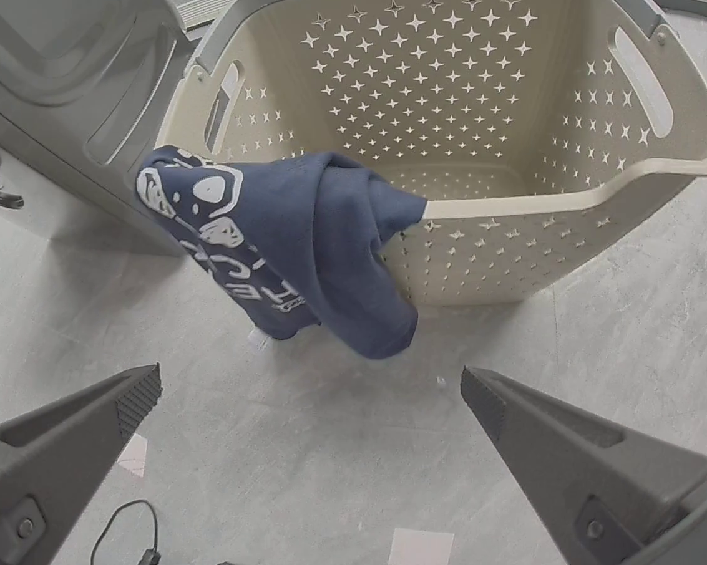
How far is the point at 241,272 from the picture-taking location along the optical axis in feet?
0.73

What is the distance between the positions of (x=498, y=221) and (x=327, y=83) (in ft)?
0.99

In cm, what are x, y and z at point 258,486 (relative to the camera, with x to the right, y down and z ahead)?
(-12.9, 31.2, 44.8)

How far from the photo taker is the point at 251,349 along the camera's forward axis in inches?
19.92

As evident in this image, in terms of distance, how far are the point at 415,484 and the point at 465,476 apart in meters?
0.07

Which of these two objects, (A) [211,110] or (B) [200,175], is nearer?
(B) [200,175]

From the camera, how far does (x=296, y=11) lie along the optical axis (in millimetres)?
257

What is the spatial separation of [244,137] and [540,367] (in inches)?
18.44

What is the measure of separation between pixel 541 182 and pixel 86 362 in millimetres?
893

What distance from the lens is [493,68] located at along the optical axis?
0.31 metres

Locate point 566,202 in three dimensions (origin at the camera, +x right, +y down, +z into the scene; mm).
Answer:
(119, -38, 162)

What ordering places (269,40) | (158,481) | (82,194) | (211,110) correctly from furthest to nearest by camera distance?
(158,481) → (82,194) → (269,40) → (211,110)

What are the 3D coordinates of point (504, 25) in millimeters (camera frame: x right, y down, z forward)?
(170, -253, 258)

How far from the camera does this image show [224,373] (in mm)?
503

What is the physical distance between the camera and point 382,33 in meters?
0.28

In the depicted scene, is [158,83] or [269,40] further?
[158,83]

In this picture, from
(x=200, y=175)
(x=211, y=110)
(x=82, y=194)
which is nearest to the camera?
(x=200, y=175)

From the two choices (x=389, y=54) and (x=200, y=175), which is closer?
(x=200, y=175)

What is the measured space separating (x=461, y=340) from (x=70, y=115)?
60.5cm

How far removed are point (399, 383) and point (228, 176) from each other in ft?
1.25

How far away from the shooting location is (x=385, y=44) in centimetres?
29.9

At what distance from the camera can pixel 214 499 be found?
0.45m

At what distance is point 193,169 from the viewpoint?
15.9 centimetres
